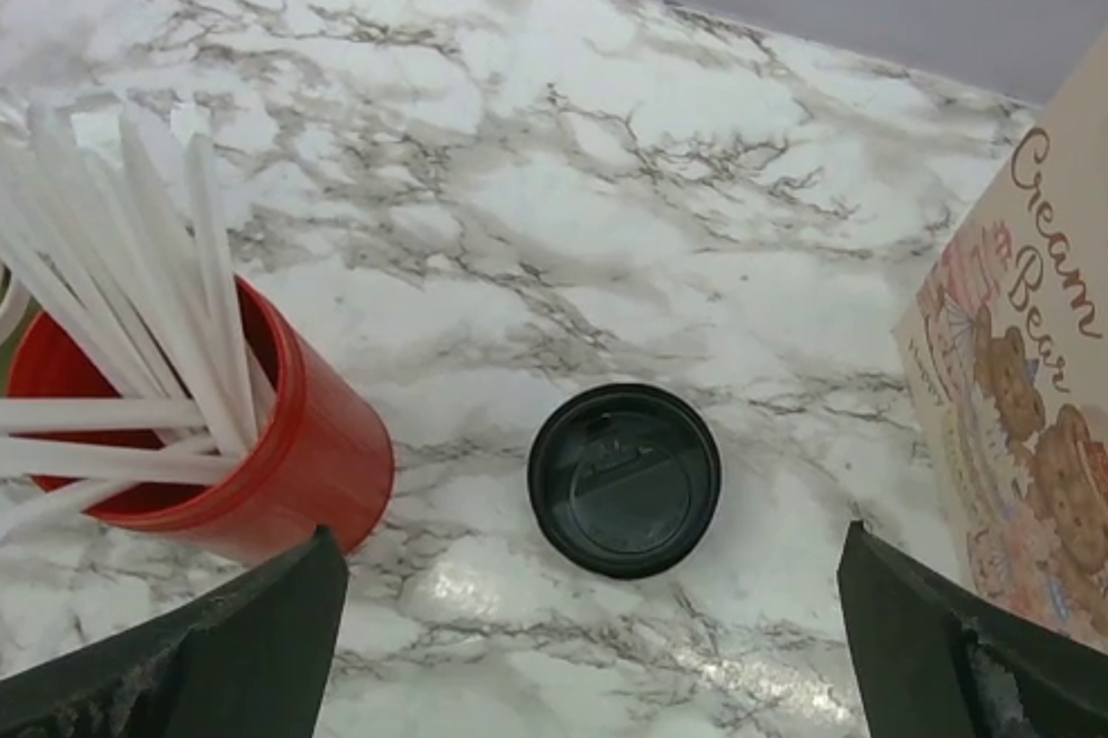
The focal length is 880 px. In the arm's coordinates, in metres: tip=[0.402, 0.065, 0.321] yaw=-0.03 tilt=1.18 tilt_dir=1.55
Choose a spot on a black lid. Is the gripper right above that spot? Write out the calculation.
Black lid: pixel (626, 472)
Where the gripper would land: (621, 668)
Error right in the picture ≈ 0.003 m
Error up in the picture ≈ 0.092 m
Picture right, in the arm's axes = (cos(yaw), sin(yaw)) = (cos(-0.03), sin(-0.03)) = (1.000, -0.030)
Picture up, in the arm's axes = (-sin(yaw), cos(yaw)) = (0.030, 1.000)
Move = error right × picture right + error up × picture up = 0.003 × (1.000, -0.030) + 0.092 × (0.030, 1.000) = (0.006, 0.092) m
New position = tip + move = (0.402, 0.065) + (0.006, 0.092) = (0.408, 0.157) m
Distance to move = √(0.006² + 0.092²) = 0.092 m
Lined up (within 0.02 m)? 0.092 ≥ 0.02, so no
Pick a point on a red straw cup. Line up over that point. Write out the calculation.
Red straw cup: pixel (317, 469)
Where the gripper would land: (621, 668)
Error right in the picture ≈ -0.125 m
Error up in the picture ≈ 0.075 m
Picture right, in the arm's axes = (cos(yaw), sin(yaw)) = (cos(-0.03), sin(-0.03)) = (1.000, -0.030)
Picture up, in the arm's axes = (-sin(yaw), cos(yaw)) = (0.030, 1.000)
Move = error right × picture right + error up × picture up = -0.125 × (1.000, -0.030) + 0.075 × (0.030, 1.000) = (-0.123, 0.079) m
New position = tip + move = (0.402, 0.065) + (-0.123, 0.079) = (0.279, 0.144) m
Distance to move = √((-0.123)² + 0.079²) = 0.146 m
Already lined up (within 0.02 m)? 0.146 ≥ 0.02, so no
